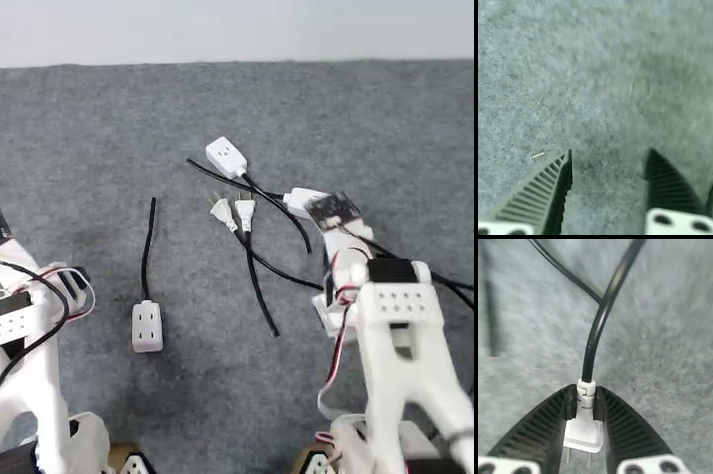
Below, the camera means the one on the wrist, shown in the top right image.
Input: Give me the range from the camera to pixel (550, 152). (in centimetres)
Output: 12.5 cm.
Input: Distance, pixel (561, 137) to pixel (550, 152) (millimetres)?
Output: 11 mm.
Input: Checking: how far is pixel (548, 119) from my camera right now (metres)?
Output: 0.124 m.
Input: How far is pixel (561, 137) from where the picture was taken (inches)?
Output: 4.9 in.
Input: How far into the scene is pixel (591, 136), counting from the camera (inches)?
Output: 5.1 in.
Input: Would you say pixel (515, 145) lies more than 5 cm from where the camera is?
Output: Yes.
